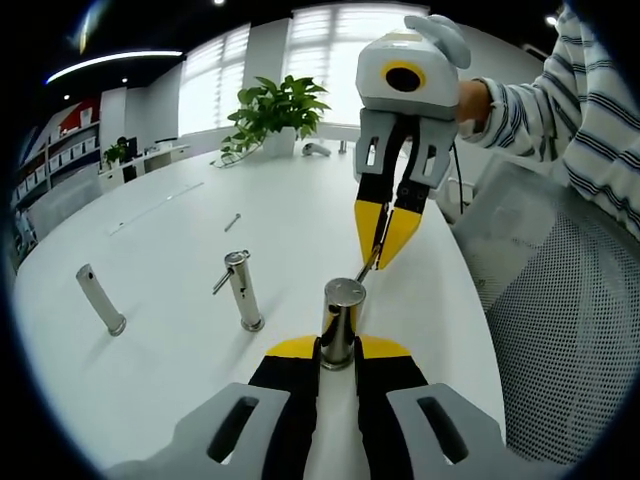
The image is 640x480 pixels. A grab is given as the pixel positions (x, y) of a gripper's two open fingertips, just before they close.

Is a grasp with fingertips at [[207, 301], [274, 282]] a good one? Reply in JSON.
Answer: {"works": true}

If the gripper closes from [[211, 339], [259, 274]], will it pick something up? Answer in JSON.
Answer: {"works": true}

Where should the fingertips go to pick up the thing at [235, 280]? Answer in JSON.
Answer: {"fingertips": [[223, 288], [260, 308]]}

